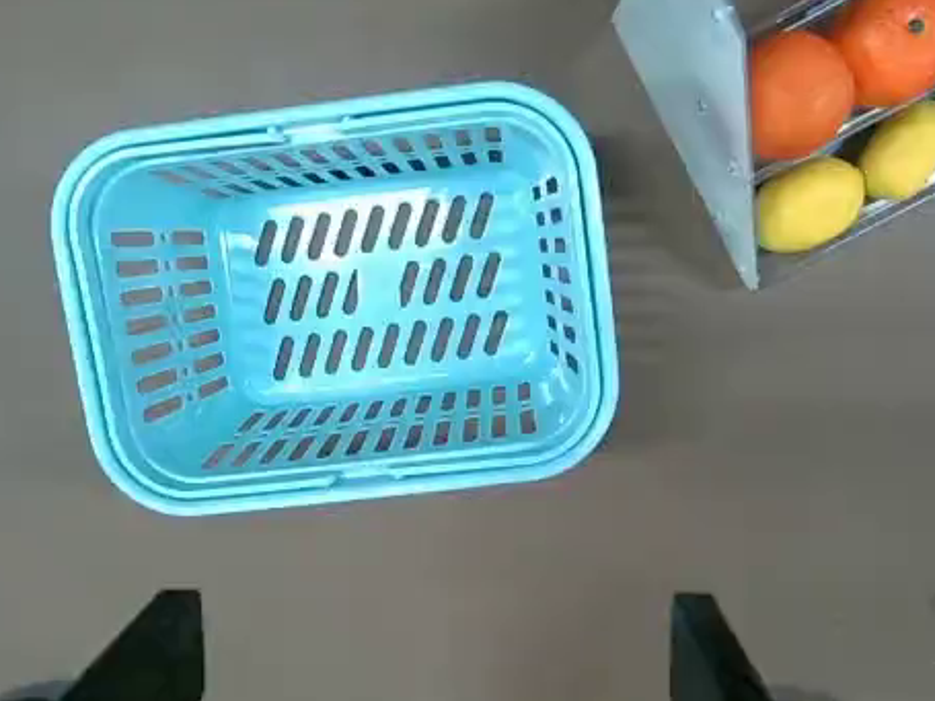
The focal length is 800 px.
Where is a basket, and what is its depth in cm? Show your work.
Position in the image: (340, 118)
Endpoints: (68, 332), (609, 270)
Apparent size = sqrt((609 - 68)^2 + (332 - 270)^2) = 545 px
Real size ≈ 32.1 cm
Distance = focal length * real size / apparent size = 800 * 32.1 / 545 = 47.1 cm
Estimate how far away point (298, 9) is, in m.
0.619
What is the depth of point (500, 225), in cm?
63.4
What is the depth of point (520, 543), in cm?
67.0
